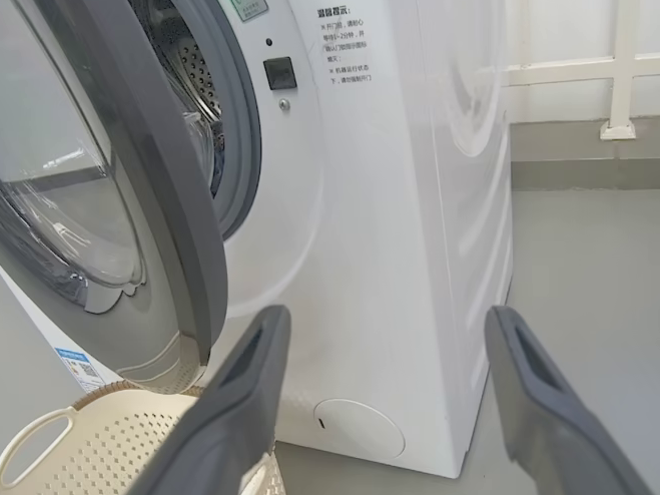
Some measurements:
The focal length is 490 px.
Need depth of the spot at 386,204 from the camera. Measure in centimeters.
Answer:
34.9
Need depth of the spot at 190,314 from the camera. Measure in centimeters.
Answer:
29.7
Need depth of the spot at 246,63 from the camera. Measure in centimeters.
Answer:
35.8
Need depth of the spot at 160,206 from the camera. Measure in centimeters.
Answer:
25.0
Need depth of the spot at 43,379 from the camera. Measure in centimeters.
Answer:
87.8
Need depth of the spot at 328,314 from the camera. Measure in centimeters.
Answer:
43.9
